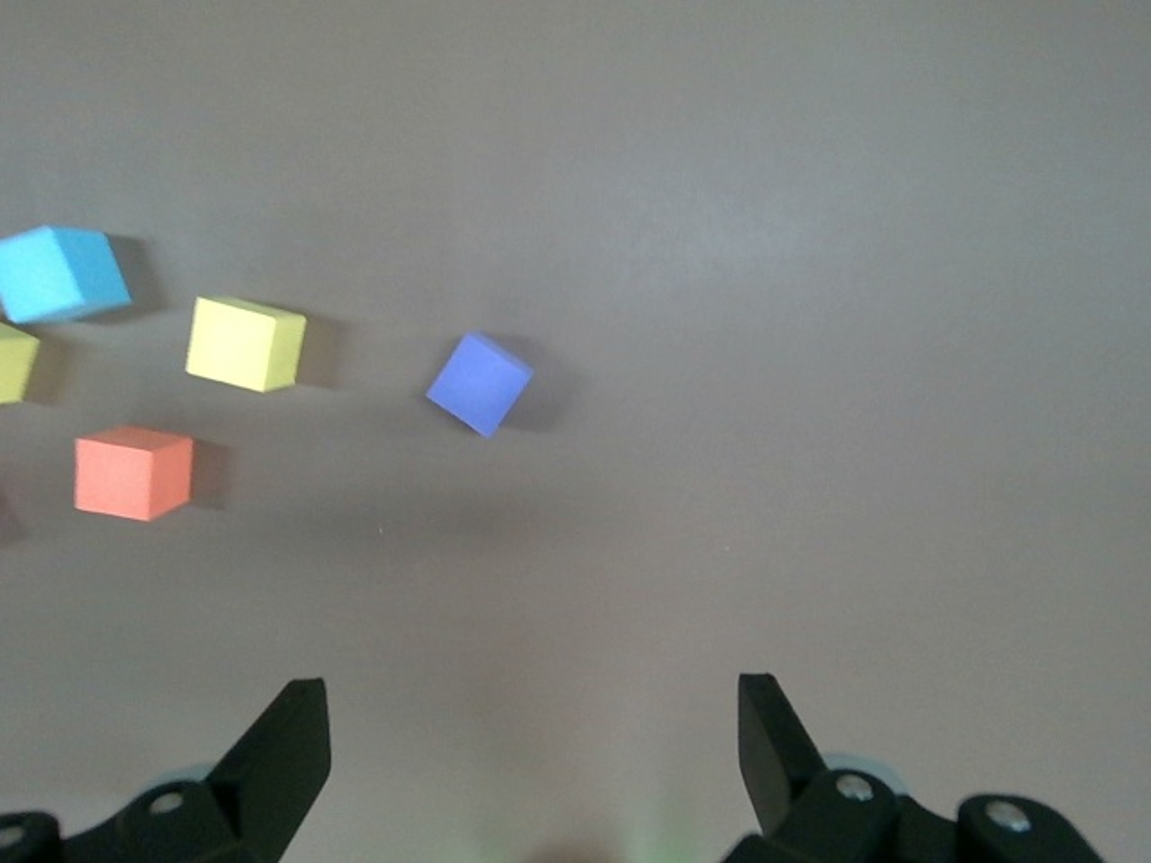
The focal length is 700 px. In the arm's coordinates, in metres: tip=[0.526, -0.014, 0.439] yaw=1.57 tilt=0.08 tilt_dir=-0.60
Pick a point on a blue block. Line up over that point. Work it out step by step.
Blue block: pixel (481, 382)
Where the gripper would land: (584, 410)
Offset right in the image ≈ -0.080 m
Offset up in the image ≈ 0.032 m
Image right, in the arm's axes = (cos(yaw), sin(yaw)) = (cos(1.57), sin(1.57)) = (0.001, 1.000)
Image up, in the arm's axes = (-sin(yaw), cos(yaw)) = (-1.000, 0.001)
Move = offset right × image right + offset up × image up = -0.080 × (0.001, 1.000) + 0.032 × (-1.000, 0.001) = (-0.032, -0.080) m
Goal = tip + move = (0.526, -0.014) + (-0.032, -0.080) = (0.494, -0.094) m
Distance to move = √((-0.032)² + (-0.080)²) = 0.086 m
Already lined up (within 0.02 m)? 0.086 ≥ 0.02, so no
